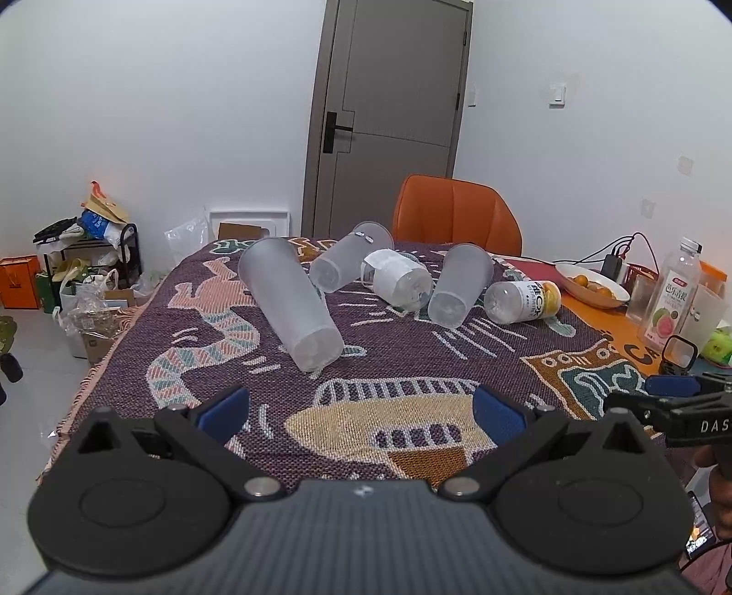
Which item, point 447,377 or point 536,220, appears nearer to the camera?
point 447,377

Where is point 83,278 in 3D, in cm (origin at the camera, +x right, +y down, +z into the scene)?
(-142.1, -13.7, 128.8)

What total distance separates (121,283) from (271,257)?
1.613m

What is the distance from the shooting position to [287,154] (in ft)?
5.465

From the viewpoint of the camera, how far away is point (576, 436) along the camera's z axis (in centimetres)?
7.6

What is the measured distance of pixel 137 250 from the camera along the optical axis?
5.347 ft

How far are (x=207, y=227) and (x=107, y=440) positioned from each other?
1.760m

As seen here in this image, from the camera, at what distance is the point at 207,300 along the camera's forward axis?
1.398 feet

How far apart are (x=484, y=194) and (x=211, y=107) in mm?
1419

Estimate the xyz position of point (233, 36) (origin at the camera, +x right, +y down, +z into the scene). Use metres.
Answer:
(-0.679, -1.405, 1.267)

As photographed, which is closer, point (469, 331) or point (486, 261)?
point (469, 331)

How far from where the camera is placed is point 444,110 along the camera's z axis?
1713 millimetres

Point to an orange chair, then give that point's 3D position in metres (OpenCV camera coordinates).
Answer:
[455, 215], at (0.301, -0.294, 1.059)

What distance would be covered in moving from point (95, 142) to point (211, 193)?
81.4cm

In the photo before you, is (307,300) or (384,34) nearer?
(307,300)

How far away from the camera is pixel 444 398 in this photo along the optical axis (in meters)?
0.318

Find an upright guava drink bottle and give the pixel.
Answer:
(673, 298)

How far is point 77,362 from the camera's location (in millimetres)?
1179

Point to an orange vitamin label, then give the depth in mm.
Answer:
(527, 299), 444 mm

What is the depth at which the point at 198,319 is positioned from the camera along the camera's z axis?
384mm

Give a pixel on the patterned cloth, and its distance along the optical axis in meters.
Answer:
(412,357), 0.375 meters
